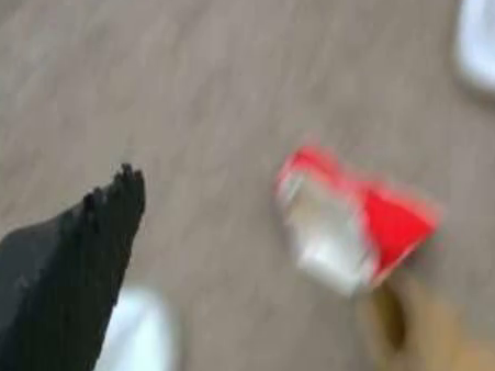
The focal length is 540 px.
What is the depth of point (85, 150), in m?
0.599
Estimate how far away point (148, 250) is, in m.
0.521
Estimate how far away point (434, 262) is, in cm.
50.8
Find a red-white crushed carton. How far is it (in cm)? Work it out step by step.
Location: (355, 224)
Endpoints: (275, 194), (405, 256)
Size in the image = sqrt((405 - 275)^2 + (256 - 194)^2) = 144 px
Real size: about 12.7 cm
Distance = focal length * real size / size in the image = 540 * 12.7 / 144 = 47.6 cm
